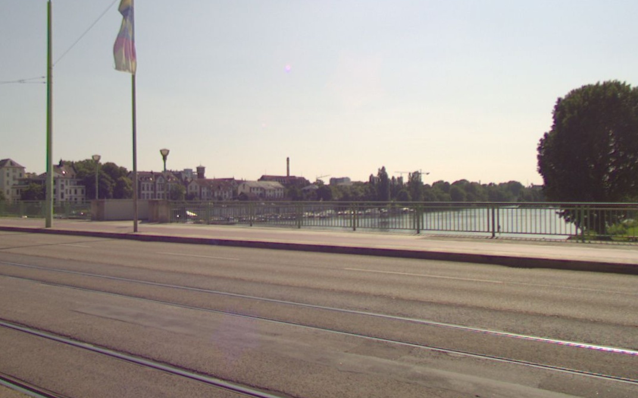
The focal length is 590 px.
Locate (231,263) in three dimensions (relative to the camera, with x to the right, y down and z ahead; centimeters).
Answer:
(-202, 143, 1348)

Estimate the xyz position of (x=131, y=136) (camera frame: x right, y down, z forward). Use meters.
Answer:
(-7.11, -2.29, 21.80)

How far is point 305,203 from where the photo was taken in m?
23.3

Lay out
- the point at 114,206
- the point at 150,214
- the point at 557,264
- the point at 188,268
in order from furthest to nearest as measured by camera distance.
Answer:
the point at 114,206 → the point at 150,214 → the point at 557,264 → the point at 188,268

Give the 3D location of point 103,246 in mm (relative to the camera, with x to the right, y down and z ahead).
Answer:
(-6853, 1500, 18151)

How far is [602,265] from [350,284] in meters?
5.94

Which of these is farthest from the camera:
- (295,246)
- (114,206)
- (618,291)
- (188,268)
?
(114,206)

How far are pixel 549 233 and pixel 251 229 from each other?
10.9m

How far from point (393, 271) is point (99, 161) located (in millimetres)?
22828

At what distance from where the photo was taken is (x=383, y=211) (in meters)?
21.8

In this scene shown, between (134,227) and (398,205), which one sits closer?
(398,205)

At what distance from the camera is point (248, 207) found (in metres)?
24.9

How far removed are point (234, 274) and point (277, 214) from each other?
13.0 m

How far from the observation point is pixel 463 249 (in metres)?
15.8

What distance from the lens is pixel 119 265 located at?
41.3 ft

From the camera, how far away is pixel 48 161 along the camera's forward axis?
2502cm

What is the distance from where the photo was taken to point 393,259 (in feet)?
50.0

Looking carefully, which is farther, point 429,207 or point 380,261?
point 429,207

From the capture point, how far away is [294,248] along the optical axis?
676 inches

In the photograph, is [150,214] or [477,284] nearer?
[477,284]

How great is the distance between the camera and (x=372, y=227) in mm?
21774

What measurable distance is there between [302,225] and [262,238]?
420cm

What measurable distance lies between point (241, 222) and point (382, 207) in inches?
258
